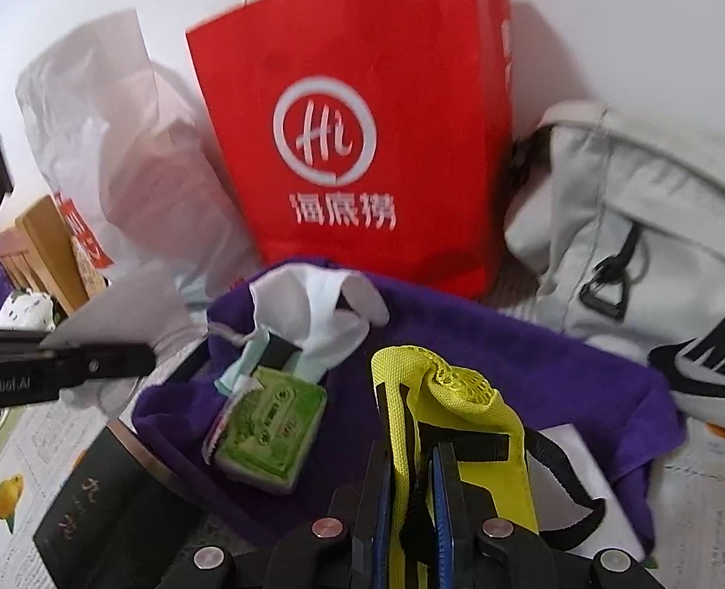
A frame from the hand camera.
### Camera-to-surface at x=395, y=570 range?
About 0.087 m

### Depth-wise, which is further back, the surface at x=203, y=530 or the surface at x=434, y=272?
The surface at x=434, y=272

### depth from camera for the surface at x=681, y=263
About 0.161 m

### Would the surface at x=432, y=91 be more than 0.37 m from the camera in this shot? Reply YES or NO.
NO

### How long would a straight line from the surface at x=395, y=570 to the surface at x=432, y=91 be?
About 0.242 m

